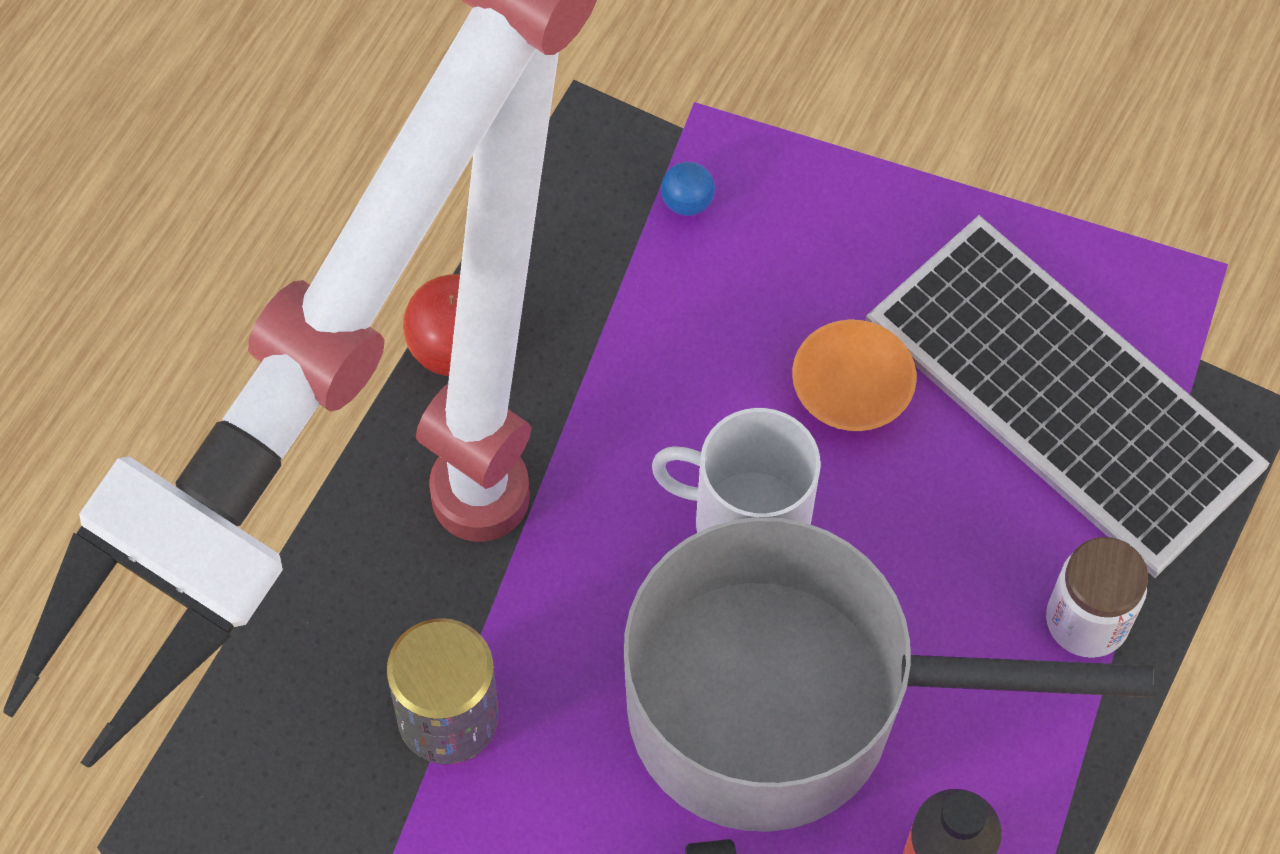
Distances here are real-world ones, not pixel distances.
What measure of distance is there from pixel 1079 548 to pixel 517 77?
1.988 ft

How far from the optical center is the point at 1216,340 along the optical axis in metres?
3.138

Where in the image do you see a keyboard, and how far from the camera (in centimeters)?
(1068, 394), 207.8 centimeters

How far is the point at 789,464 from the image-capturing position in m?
2.025

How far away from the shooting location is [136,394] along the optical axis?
309.5cm

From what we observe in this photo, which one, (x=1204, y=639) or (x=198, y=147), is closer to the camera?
(x=1204, y=639)

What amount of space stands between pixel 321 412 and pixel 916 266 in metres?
1.115

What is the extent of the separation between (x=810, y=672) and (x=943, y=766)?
0.119m

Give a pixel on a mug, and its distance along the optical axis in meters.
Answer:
(749, 469), 2.057 meters

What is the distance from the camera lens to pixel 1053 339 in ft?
6.884

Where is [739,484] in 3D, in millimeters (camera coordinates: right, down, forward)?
(76, 44, 2058)

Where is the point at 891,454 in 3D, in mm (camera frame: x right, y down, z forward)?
(193, 21, 2074)

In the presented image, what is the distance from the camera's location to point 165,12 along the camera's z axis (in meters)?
3.316

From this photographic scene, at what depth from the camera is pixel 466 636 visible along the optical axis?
1.890 m

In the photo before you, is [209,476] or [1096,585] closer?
[209,476]

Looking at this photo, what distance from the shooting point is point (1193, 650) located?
2.976m

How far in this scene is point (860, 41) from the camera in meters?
3.308

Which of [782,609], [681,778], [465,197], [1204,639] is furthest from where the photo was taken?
[465,197]

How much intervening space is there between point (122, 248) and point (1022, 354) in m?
1.419
